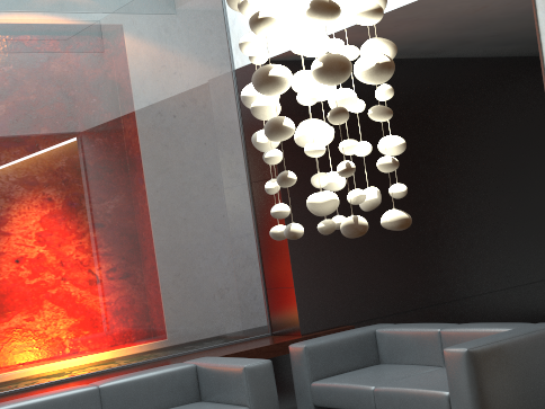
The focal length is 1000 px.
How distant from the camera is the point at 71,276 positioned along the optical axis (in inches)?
317

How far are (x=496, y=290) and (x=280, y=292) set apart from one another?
2460mm

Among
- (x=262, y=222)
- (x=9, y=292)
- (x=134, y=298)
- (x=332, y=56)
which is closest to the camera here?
(x=332, y=56)

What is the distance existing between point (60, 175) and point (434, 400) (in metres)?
3.58

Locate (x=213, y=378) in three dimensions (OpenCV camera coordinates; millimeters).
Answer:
(-416, 1233, 7149)

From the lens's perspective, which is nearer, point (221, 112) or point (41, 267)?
point (41, 267)

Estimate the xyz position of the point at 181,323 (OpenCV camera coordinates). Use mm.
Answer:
(-760, 1011, 8540)

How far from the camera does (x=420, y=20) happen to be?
7.78 metres

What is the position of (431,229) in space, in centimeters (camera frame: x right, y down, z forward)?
(154, 24, 955)

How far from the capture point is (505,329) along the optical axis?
6.64m

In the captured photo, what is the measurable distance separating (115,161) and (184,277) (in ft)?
3.73

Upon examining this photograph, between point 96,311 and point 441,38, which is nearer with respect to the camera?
point 96,311

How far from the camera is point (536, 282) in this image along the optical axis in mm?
10297

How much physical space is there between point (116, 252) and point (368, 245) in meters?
2.30

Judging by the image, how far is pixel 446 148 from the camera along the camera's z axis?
976 centimetres

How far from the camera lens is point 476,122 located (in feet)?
32.9

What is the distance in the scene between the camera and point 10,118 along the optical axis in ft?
26.0

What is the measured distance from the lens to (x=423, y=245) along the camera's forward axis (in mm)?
9476

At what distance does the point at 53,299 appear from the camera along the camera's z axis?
7967mm

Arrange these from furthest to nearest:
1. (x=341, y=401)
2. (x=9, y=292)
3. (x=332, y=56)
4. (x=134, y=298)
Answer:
1. (x=134, y=298)
2. (x=9, y=292)
3. (x=341, y=401)
4. (x=332, y=56)

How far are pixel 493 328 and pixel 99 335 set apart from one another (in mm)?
3218

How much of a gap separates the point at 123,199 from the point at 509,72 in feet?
14.5

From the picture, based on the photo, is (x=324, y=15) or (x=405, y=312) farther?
(x=405, y=312)
